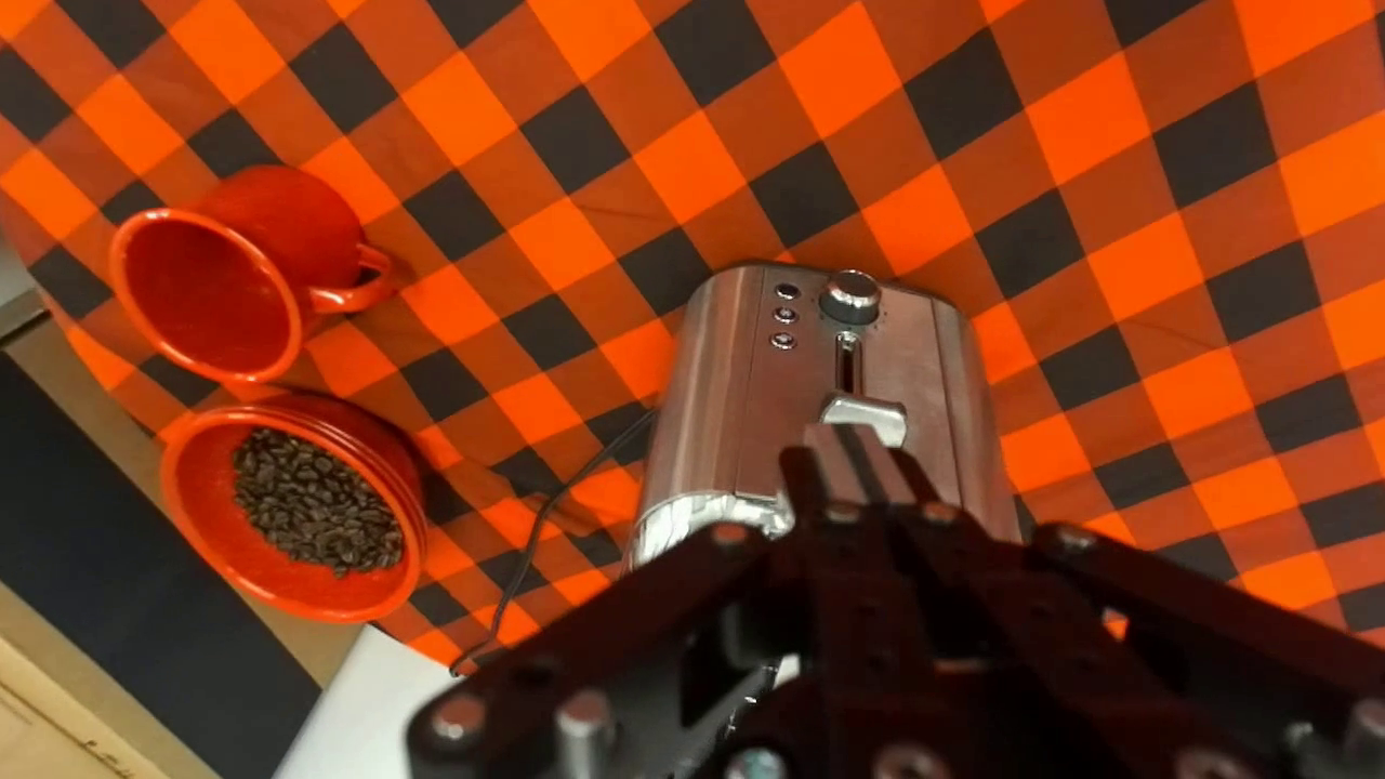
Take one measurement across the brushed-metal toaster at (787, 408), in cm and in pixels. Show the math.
Real span ≈ 14.1 cm
Endpoints: (658, 418), (987, 394)
Apparent span = √((987 − 658)² + (418 − 394)²) = 330 px
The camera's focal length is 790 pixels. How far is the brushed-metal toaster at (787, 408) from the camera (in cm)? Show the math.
Depth = focal length × real span ÷ apparent span = 790 × 14.1 ÷ 330 = 33.8 cm
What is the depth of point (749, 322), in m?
0.35
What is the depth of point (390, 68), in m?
0.38
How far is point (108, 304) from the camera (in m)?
0.49
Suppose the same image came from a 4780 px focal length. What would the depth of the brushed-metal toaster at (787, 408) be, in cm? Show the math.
Depth = focal length × real span ÷ apparent span = 4780 × 14.1 ÷ 330 = 204.2 cm
